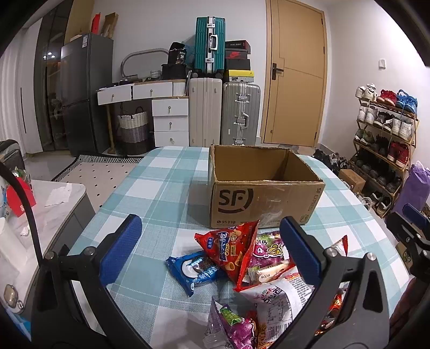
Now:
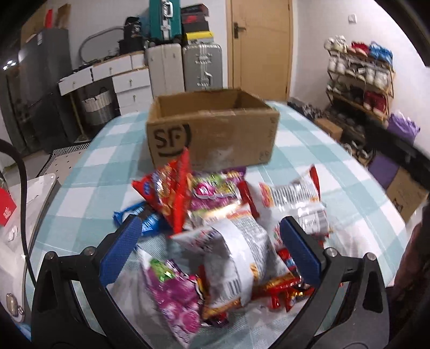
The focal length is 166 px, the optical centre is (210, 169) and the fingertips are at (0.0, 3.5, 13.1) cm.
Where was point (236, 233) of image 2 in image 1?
[293, 289]
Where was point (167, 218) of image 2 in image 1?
[229, 272]
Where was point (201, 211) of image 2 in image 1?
[256, 268]
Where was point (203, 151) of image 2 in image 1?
[257, 212]
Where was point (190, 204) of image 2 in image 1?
[249, 262]
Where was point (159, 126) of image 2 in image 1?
[226, 187]
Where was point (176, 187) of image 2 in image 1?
[244, 250]
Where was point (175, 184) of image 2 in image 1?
[243, 247]
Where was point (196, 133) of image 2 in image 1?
[257, 197]
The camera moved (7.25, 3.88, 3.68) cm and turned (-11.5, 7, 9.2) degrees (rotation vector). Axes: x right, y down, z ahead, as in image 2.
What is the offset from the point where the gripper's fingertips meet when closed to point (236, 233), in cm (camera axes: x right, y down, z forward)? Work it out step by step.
In image 1: (293, 289)
Lens distortion: too large to triangulate
Depth ≈ 12.4 cm
Right of the camera ≈ 2.1 cm
Down from the camera ≈ 5.0 cm
From the fingertips = (right, down, depth) - fingertips = (2.1, 5.0, 12.4) - (0.0, 3.5, 13.1) = (2.1, 1.5, -0.7) cm
If I closed now, would that point be between the fingertips? maybe
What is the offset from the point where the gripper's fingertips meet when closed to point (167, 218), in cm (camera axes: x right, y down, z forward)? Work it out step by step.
In image 1: (229, 272)
Lens distortion: too large to triangulate
Depth ≈ 18.6 cm
Right of the camera ≈ -5.1 cm
Down from the camera ≈ 5.7 cm
From the fingertips = (right, down, depth) - fingertips = (-5.1, 5.7, 18.6) - (0.0, 3.5, 13.1) = (-5.1, 2.2, 5.5) cm
If I closed now, would that point be between the fingertips? no
